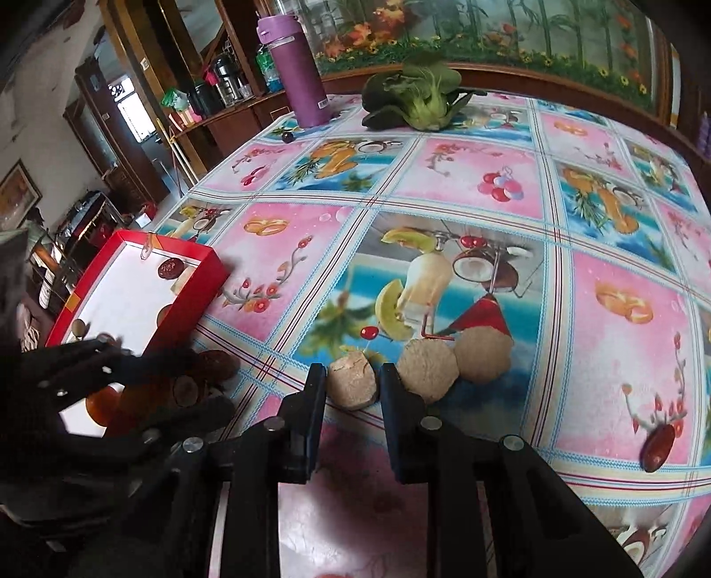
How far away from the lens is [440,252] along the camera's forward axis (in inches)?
6.43

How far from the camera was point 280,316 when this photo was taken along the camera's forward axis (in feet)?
0.544

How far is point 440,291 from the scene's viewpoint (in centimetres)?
14.8

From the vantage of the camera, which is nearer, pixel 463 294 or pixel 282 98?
pixel 463 294

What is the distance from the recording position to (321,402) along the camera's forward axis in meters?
0.101

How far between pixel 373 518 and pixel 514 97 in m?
0.530

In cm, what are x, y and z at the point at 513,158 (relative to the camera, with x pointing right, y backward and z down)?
(16.1, -21.1, -14.1)

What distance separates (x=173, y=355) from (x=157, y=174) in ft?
12.543

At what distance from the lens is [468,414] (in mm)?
107

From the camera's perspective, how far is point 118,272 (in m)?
0.256

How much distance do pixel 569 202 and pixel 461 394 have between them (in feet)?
0.611

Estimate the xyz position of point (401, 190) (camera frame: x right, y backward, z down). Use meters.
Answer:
(0.041, -0.212, -0.091)

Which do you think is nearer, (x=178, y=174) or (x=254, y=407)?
(x=254, y=407)

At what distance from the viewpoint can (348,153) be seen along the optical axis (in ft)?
0.921

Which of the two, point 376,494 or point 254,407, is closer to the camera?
point 376,494

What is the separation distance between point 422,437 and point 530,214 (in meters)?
0.178

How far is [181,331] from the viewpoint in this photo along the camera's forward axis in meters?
0.168
